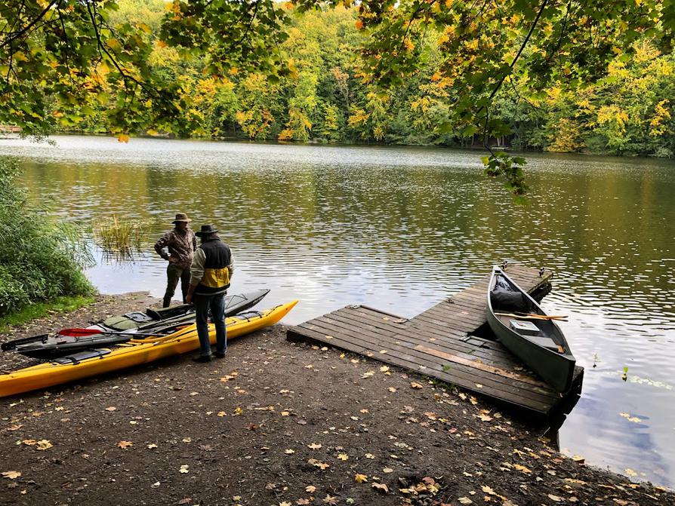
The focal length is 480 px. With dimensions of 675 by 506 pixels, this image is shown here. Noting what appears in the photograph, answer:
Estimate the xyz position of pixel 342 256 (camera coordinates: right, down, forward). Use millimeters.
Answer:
(159, 122, 15617)

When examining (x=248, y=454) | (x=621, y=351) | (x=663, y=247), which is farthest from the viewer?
(x=663, y=247)

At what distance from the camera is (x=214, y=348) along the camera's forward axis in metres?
7.69

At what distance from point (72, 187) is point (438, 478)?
25667 mm

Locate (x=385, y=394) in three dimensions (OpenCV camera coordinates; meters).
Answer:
(0.64, 1.88, 6.45)

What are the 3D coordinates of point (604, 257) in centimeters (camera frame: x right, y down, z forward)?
(902, 15, 1631)

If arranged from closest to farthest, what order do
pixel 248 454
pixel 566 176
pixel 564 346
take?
pixel 248 454
pixel 564 346
pixel 566 176

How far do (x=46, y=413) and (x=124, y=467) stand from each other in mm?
1649

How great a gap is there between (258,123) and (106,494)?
260ft

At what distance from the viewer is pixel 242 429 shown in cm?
525

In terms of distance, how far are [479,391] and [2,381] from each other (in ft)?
19.7

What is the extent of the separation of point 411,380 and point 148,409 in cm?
354

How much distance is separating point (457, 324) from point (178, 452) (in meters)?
6.13

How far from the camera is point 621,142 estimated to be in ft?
195

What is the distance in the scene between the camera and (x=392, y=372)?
283 inches

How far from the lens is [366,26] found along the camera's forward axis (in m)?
6.01

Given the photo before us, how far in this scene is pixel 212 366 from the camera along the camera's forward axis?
23.0 feet

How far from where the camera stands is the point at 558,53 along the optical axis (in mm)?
6434

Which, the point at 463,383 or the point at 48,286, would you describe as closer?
the point at 463,383

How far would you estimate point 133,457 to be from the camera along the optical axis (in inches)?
183

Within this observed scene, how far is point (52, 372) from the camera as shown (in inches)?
235

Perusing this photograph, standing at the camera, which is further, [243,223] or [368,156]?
[368,156]
